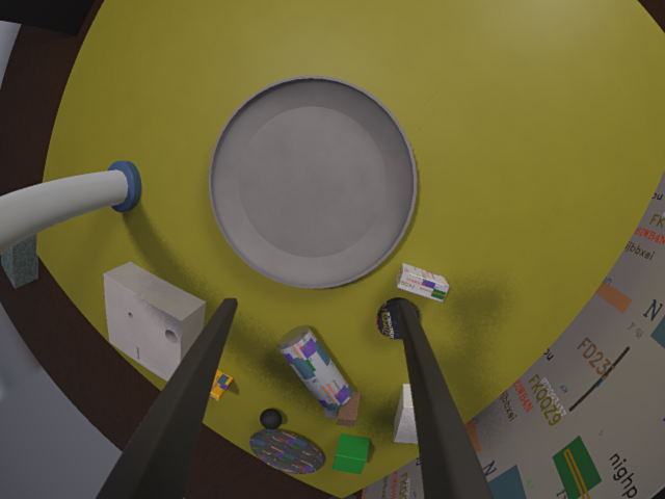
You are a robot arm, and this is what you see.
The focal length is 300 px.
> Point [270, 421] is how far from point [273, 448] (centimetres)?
14cm.
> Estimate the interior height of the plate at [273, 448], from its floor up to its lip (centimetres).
1cm.
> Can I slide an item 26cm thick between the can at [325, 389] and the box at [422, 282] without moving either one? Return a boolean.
False
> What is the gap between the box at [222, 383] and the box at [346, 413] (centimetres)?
20cm.
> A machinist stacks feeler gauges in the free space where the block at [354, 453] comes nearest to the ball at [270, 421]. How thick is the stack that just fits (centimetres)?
11cm.
